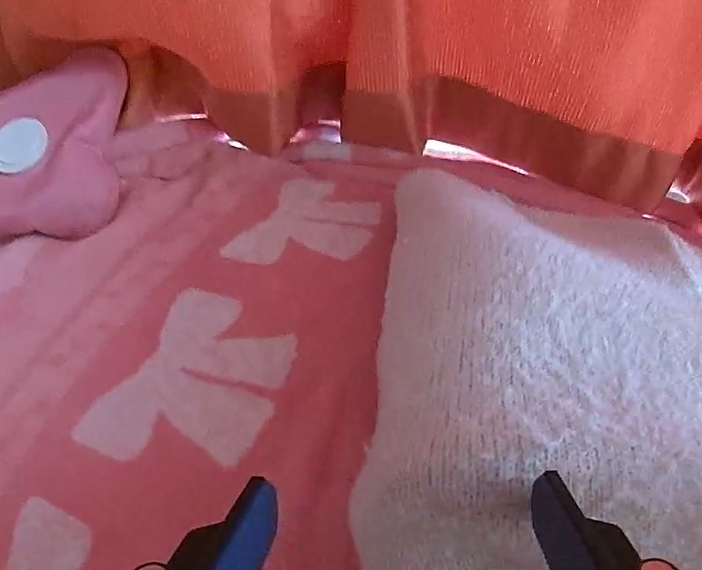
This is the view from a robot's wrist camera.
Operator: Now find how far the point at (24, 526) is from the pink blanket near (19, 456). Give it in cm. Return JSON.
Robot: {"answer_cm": 3.8}
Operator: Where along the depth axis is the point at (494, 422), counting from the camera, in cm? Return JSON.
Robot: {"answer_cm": 12.6}
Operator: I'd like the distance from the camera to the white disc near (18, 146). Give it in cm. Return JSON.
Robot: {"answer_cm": 27.5}
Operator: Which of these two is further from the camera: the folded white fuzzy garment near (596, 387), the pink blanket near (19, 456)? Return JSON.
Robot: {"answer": "pink blanket"}
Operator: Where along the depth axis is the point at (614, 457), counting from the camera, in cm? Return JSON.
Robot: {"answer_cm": 11.1}
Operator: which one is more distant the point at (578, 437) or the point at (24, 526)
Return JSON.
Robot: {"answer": "point at (24, 526)"}
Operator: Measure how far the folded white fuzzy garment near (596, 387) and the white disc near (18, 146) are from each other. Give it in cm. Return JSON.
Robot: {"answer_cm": 37.9}
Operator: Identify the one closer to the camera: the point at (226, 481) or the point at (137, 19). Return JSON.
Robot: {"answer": "point at (226, 481)"}
